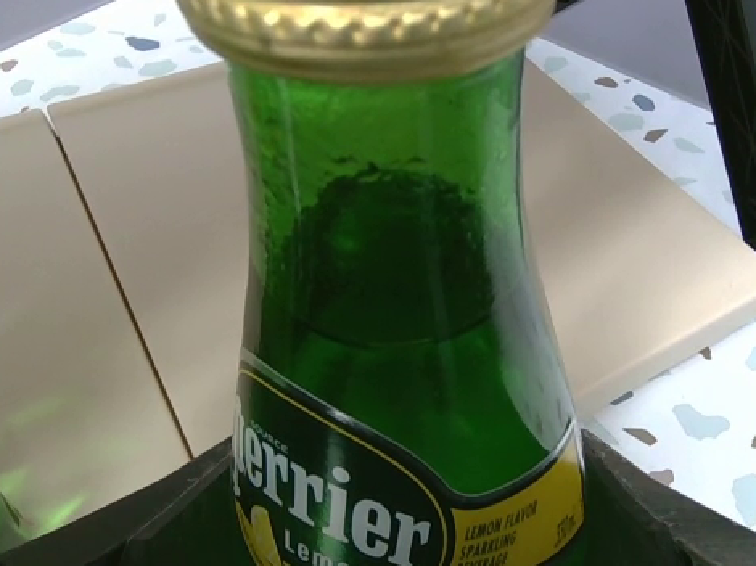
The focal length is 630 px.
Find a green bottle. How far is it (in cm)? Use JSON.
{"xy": [407, 470], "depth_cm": 8.4}
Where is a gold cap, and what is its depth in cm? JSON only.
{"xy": [311, 13], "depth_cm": 5.4}
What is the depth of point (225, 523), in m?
0.11
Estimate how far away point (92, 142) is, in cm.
27.3
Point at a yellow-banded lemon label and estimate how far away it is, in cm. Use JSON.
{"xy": [357, 536], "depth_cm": 8.7}
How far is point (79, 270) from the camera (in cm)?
23.3
